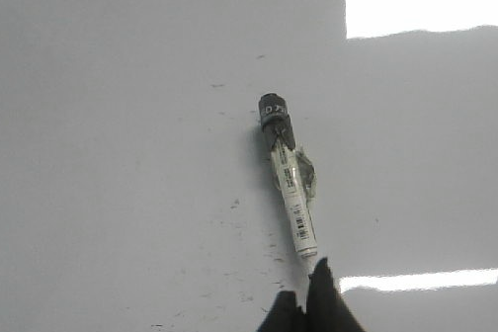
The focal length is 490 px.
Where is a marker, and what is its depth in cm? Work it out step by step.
Location: (292, 169)
Edges: (276, 187), (313, 178)
Size in the image = √((313 - 276)² + (187 - 178)²) = 38 px
Actual size ≈ 2.7 cm
Depth = focal length × actual size / size in the image = 490 × 2.7 / 38 = 34.8 cm
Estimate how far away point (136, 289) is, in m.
0.336
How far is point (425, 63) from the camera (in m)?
0.370
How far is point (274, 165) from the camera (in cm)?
33.6
